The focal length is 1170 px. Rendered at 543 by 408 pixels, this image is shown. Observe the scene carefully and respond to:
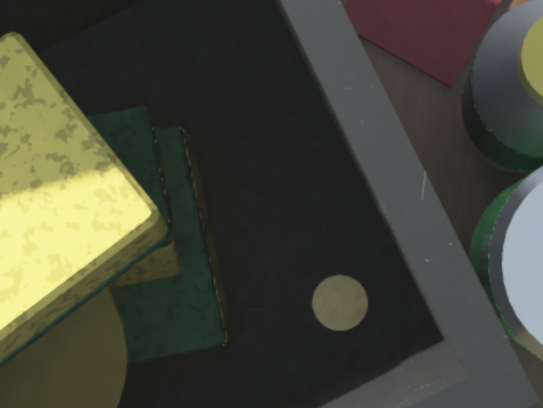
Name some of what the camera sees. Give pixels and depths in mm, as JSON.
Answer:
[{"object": "coin", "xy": [339, 302], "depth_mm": 482}]

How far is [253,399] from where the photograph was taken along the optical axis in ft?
1.59

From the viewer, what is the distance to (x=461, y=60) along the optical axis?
1.585 ft

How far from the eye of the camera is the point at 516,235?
37.3cm

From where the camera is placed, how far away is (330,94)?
270mm

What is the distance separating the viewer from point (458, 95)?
0.49 meters

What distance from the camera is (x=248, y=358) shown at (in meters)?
0.49

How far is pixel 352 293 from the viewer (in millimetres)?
482

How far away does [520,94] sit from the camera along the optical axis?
37.7cm
